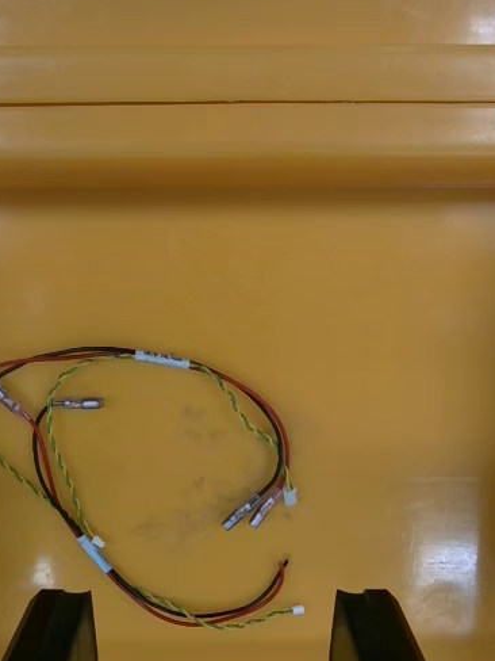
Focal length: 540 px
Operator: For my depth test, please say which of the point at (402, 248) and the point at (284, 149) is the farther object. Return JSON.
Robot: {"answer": "point at (402, 248)"}
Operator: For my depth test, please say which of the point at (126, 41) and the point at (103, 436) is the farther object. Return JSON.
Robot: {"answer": "point at (103, 436)"}
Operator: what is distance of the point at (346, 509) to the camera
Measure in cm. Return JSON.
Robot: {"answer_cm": 25.5}
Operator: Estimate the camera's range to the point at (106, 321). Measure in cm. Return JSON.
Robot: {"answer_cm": 22.8}
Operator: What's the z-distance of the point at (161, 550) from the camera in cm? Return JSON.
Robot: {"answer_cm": 25.3}
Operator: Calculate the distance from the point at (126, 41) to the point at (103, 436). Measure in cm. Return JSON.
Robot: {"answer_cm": 16.5}
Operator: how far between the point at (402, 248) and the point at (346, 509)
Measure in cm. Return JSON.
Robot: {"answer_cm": 12.4}
